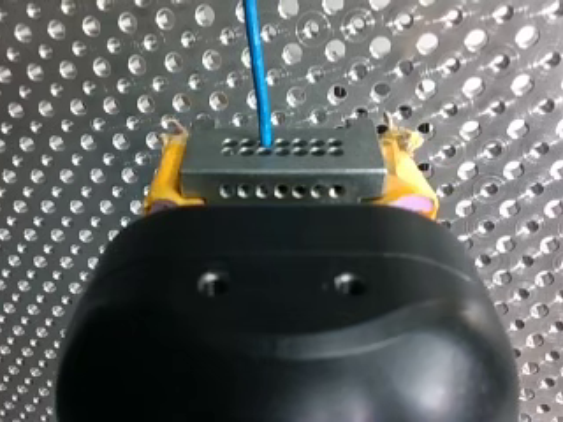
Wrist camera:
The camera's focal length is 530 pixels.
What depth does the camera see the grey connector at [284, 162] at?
I'd estimate 122 millimeters.
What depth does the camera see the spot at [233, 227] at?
I'd estimate 89 millimeters.
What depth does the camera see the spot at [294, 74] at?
I'd estimate 253 millimeters.
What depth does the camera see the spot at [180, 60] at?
I'd estimate 262 millimeters.
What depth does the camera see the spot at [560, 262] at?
I'd estimate 269 millimeters.
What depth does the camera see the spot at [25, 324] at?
I'd estimate 374 millimeters.
